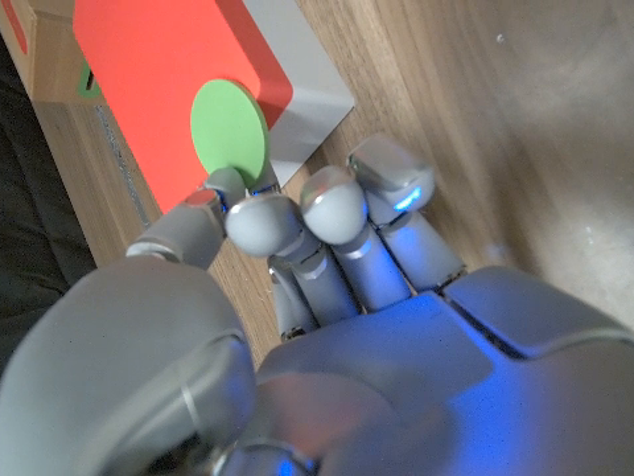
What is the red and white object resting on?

A wooden surface.

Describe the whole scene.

A grey robotic hand with blue light on it reaches in from the bottom of the view and pinches a round green disc. Behind the disc is a red and white box lying on a wood-grain surface. Part of a brown box is visible in the top left corner, with dark fabric along the left edge.

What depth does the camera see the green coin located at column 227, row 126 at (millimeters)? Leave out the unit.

123

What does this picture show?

A grey robot hand is holding a flat green disc between its fingertips above a wooden surface, near a red and white box.

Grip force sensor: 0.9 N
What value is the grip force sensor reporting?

The grip force sensor reads 0.9 N.

